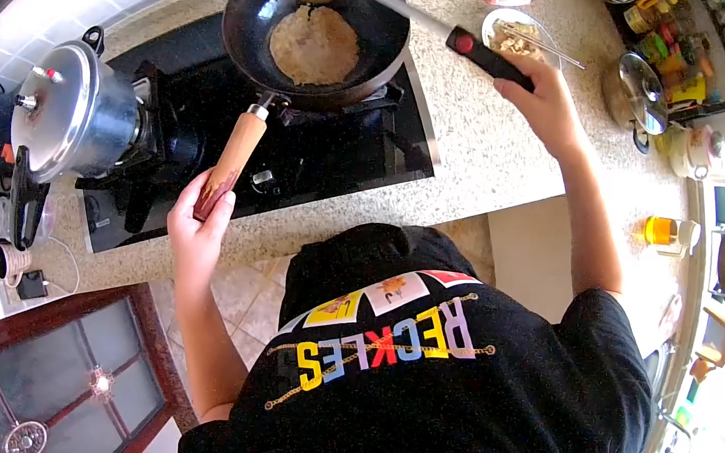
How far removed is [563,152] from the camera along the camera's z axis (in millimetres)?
272

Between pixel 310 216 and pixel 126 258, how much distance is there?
16.06 inches

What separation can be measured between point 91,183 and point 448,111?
0.768 metres

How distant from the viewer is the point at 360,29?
483 millimetres

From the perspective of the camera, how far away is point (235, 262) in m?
0.558

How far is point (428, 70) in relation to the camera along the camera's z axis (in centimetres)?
56.3

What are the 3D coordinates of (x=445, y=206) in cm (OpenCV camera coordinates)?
(15.5, -3.6, 58.1)

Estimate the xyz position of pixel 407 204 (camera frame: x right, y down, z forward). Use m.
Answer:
(0.082, -0.039, 0.578)

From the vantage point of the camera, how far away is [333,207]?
1.870ft

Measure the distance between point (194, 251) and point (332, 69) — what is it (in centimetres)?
36.3

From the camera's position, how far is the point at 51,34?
405mm

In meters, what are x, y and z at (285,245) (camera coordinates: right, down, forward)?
(-0.138, 0.034, 0.565)

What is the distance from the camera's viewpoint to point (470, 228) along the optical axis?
1.347 metres

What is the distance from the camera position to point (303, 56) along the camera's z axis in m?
0.481

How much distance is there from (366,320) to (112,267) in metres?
0.620

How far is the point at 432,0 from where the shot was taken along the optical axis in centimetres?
55.7
